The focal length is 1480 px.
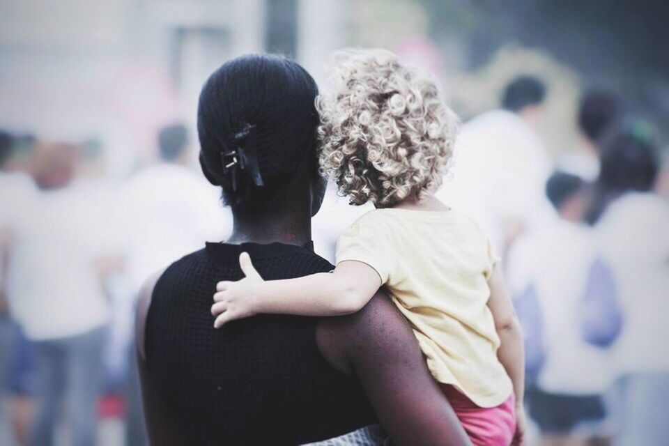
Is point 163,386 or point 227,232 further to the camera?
point 227,232

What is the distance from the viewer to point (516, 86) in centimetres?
809

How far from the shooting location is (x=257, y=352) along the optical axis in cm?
207

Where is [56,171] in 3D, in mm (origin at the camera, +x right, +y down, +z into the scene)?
(-1419, -262, 7559)

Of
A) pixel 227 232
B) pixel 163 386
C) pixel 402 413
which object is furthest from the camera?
pixel 227 232

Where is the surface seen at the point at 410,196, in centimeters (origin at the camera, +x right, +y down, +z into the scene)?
(12, -4, 238)

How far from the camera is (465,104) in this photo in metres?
7.98

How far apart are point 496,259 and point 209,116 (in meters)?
0.56

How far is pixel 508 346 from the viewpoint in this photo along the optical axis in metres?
2.63

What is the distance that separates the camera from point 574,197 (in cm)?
823

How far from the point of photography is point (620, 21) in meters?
8.16

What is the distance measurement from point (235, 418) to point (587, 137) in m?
6.37

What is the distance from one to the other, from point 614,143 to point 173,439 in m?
6.13

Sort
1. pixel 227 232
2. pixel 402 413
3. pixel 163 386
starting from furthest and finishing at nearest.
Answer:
pixel 227 232
pixel 163 386
pixel 402 413

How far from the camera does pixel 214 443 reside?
2193 millimetres

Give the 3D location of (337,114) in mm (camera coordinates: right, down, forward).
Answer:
(5, -162, 2211)

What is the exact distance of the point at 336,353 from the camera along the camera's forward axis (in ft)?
6.47

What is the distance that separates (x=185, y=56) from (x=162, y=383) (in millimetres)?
5326

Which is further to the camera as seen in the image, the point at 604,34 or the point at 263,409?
the point at 604,34

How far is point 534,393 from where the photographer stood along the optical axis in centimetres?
806

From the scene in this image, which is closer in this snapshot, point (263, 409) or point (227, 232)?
point (263, 409)

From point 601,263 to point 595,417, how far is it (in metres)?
0.86

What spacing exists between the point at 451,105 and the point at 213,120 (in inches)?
227
